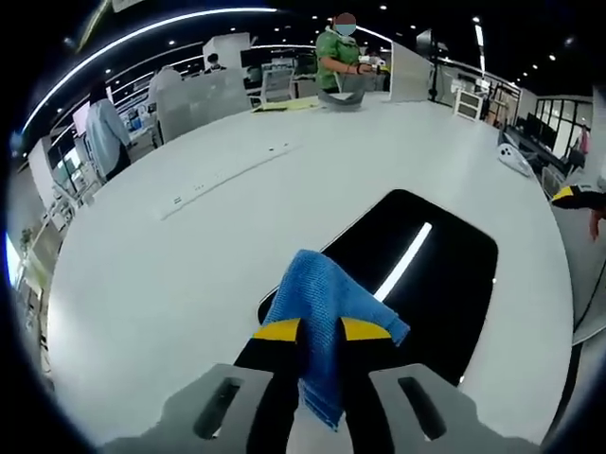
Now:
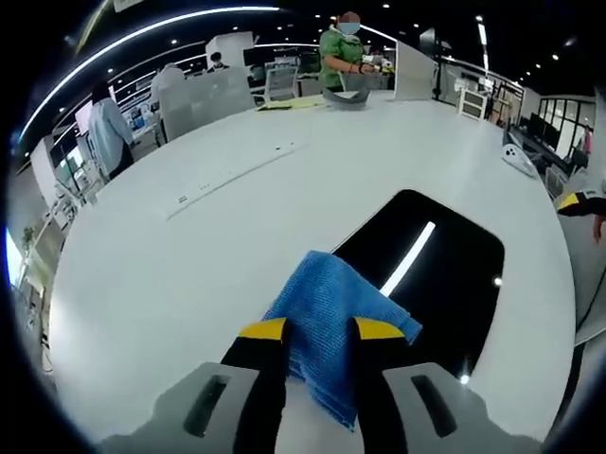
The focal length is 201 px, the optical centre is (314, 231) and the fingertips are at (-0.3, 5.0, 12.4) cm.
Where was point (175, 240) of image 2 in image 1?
[170, 240]
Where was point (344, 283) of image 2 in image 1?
[333, 283]
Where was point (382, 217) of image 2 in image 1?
[373, 216]
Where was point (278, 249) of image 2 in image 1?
[270, 248]
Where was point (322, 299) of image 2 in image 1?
[312, 298]
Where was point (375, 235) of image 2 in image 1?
[366, 234]
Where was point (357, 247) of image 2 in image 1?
[348, 246]
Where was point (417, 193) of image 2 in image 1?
[409, 193]
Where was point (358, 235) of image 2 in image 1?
[349, 234]
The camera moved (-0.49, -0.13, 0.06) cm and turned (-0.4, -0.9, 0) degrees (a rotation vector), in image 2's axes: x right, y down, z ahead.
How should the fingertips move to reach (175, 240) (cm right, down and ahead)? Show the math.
Match in image 1: (170, 240)
Lens distortion: too large to triangulate
Depth ≈ 20.4 cm
Right of the camera ≈ -17.1 cm
Down from the camera ≈ 1.1 cm
Offset = (right, down, depth) - fingertips = (-17.1, 1.1, 20.4) - (-0.3, 5.0, 12.4) = (-16.8, -3.9, 8.0) cm
Would closing now pinch that exact spot? no
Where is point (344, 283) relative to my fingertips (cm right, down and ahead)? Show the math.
Match in image 1: (333, 283)
Lens distortion: small
Without the rotation = (333, 283) rotated by (0.4, 0.9, 0) degrees = (336, 282)
Parallax in x = 336 - 344 = -8 px, too small to triangulate
Depth ≈ 13.1 cm
Right of the camera = (x - centre x) × depth / focal length = (344 - 314) × 13.1 / 201 = 2.0 cm
Down from the camera = (y - centre y) × depth / focal length = (283 - 231) × 13.1 / 201 = 3.4 cm
Offset = (right, down, depth) - fingertips = (2.0, 3.4, 13.1) - (-0.3, 5.0, 12.4) = (2.3, -1.6, 0.7) cm
Would closing now pinch that exact spot? maybe
